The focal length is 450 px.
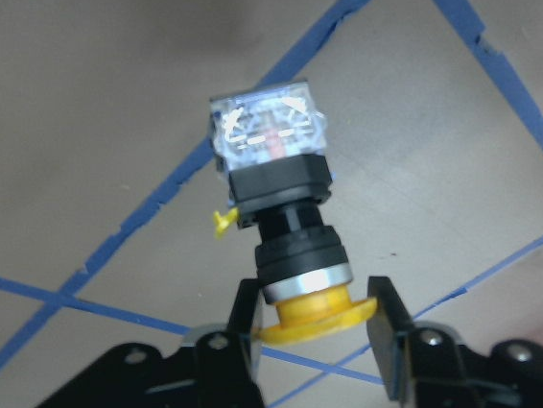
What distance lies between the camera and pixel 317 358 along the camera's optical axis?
1.218 feet

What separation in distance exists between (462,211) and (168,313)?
0.191 metres

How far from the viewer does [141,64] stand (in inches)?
6.52

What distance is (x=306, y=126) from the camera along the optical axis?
140 mm

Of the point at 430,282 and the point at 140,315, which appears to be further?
the point at 430,282

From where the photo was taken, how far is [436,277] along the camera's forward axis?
1.042 ft

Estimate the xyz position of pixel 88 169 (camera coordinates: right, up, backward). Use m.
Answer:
(-0.078, 0.015, -0.194)

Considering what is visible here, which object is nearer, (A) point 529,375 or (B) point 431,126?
(A) point 529,375

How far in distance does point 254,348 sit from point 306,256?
0.030 m

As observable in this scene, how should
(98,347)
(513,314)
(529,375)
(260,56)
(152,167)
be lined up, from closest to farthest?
(529,375), (260,56), (152,167), (98,347), (513,314)

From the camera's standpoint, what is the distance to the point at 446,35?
181mm

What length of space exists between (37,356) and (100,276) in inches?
3.57

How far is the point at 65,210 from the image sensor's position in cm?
20.8

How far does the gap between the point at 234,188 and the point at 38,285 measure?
161 mm

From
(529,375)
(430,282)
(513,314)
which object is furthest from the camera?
(513,314)

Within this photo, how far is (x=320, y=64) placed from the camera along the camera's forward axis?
180 mm

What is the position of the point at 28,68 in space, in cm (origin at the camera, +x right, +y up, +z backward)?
(-8.6, 4.8, -15.9)

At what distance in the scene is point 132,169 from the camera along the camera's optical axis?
199 millimetres

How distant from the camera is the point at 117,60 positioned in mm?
163

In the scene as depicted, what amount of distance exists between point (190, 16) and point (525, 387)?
147 mm

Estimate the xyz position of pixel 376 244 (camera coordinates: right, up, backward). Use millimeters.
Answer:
(65, -25, -275)

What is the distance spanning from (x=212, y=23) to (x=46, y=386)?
280mm

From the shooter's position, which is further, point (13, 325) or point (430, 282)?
point (430, 282)
